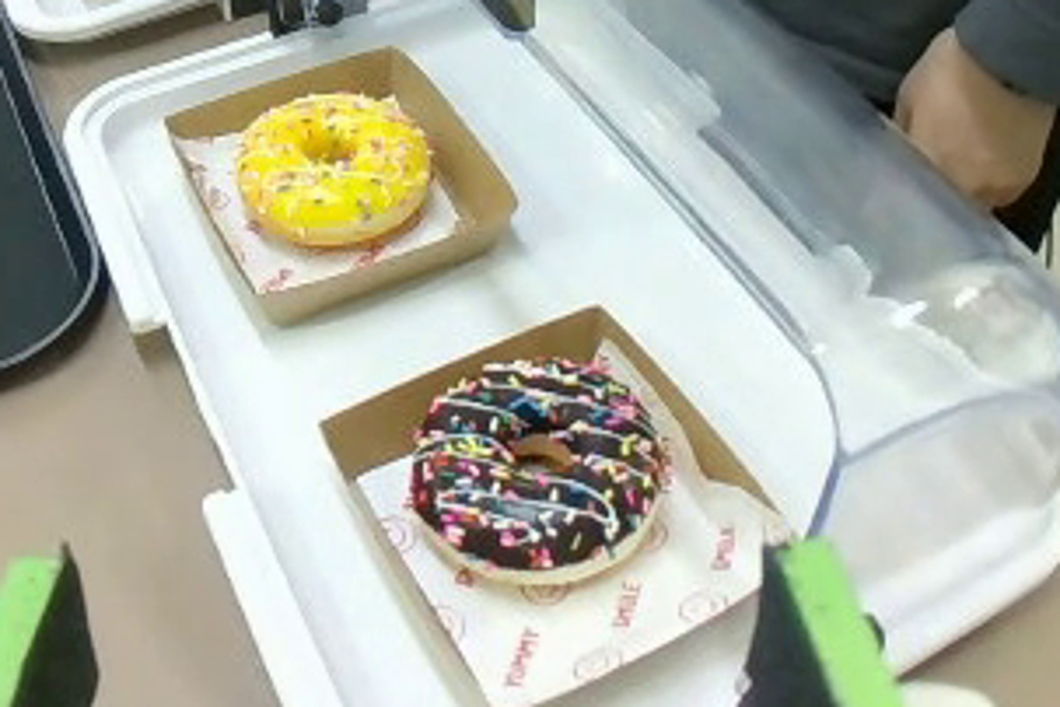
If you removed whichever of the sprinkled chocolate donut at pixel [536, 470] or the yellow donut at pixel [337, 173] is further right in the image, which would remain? The yellow donut.
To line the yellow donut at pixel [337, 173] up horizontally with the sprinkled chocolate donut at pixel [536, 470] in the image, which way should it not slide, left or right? Left.
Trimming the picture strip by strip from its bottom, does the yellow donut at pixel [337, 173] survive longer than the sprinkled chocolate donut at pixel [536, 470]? Yes.
